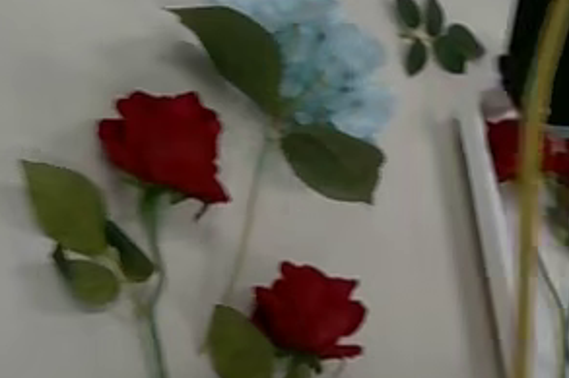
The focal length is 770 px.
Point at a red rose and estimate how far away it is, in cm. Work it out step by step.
Pixel: (179, 146)
Opposite edges: (101, 144), (215, 148)
Apparent size = sqrt((215 - 101)**2 + (148 - 144)**2) = 114 px
Physical size ~ 7.7 cm
Distance = focal length * physical size / apparent size = 770 * 7.7 / 114 = 52.0 cm
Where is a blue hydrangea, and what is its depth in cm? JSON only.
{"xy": [329, 68], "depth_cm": 60.5}
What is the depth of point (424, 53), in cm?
80.3
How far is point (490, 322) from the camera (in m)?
0.779
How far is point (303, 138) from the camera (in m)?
0.631
